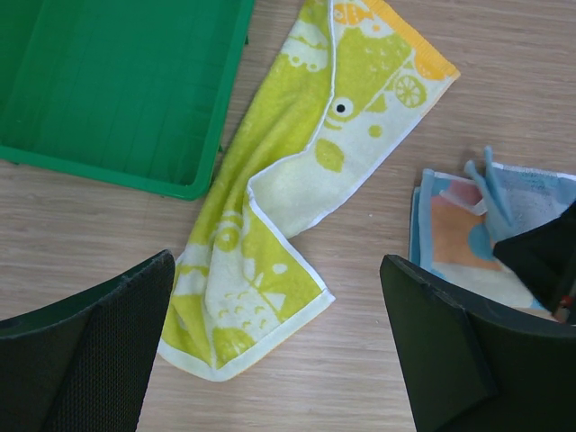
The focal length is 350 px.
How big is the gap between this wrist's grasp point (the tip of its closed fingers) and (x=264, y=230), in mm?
171

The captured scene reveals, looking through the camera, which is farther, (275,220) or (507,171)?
(507,171)

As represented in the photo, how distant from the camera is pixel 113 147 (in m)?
0.37

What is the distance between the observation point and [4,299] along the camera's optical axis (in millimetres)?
340

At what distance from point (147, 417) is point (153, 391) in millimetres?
23

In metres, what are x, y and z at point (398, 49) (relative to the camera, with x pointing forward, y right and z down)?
(0.398, 0.124, -0.191)

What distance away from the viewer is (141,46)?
38.4 cm

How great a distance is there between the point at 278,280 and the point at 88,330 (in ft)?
0.91

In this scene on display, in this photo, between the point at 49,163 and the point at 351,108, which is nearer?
the point at 49,163

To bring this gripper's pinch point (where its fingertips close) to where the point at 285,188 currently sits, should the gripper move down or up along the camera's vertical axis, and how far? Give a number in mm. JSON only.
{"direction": "up", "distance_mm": 49}

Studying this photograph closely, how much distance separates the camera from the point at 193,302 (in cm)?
32.5

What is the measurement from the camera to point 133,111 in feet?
1.23

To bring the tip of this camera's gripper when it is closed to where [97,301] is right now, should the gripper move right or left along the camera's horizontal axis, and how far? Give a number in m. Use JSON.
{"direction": "left", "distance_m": 0.046}

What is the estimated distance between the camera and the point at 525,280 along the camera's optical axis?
0.890 ft

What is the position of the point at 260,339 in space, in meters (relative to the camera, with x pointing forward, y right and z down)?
(0.346, -0.028, 0.119)

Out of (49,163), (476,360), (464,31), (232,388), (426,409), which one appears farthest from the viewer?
(464,31)

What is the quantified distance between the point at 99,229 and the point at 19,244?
0.08 metres

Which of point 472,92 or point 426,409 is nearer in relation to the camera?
point 426,409

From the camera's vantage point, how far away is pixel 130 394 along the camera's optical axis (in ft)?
0.34

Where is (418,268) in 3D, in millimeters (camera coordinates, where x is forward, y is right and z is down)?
(125, 46, 18)

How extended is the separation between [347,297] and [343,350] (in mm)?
53

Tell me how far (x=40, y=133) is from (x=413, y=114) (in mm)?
399

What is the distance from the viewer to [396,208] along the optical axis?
37.6 centimetres

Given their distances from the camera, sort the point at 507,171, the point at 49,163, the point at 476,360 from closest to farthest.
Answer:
the point at 476,360
the point at 49,163
the point at 507,171

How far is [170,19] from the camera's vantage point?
15.37 inches

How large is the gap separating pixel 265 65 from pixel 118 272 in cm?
26.9

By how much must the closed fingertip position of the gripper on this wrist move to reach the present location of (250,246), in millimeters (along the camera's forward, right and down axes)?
(166, -31, 7)
